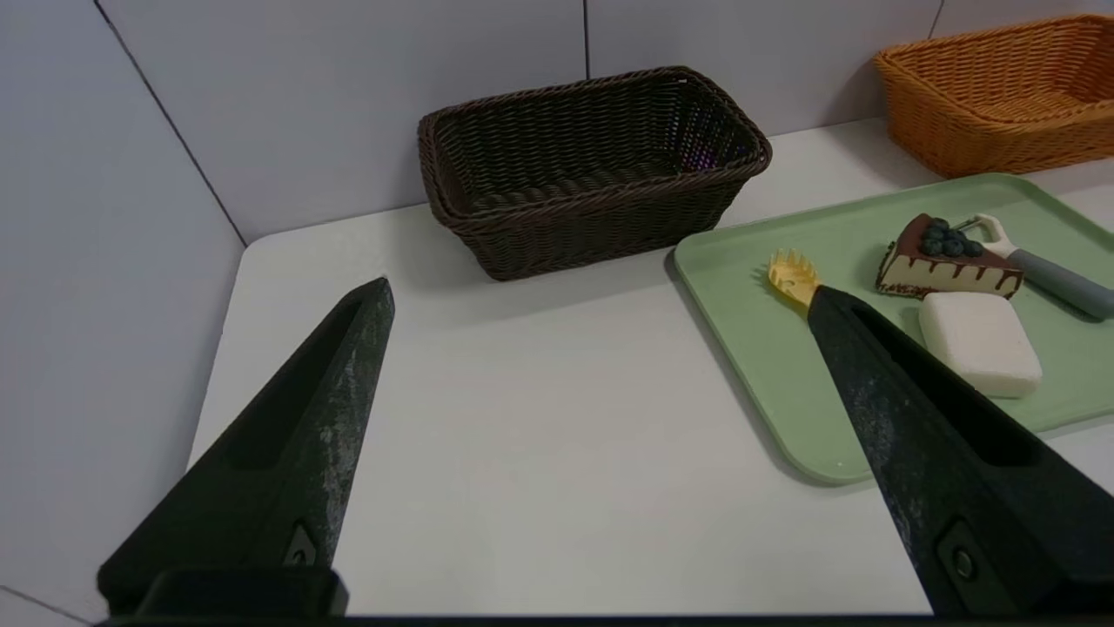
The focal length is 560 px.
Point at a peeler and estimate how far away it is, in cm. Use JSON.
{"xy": [1073, 288], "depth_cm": 44.3}
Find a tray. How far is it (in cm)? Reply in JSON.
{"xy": [841, 233], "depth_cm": 53.6}
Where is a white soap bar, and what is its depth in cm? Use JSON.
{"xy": [976, 340], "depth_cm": 40.3}
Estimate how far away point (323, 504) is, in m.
0.09
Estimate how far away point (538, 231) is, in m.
0.47
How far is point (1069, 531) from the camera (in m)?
0.07
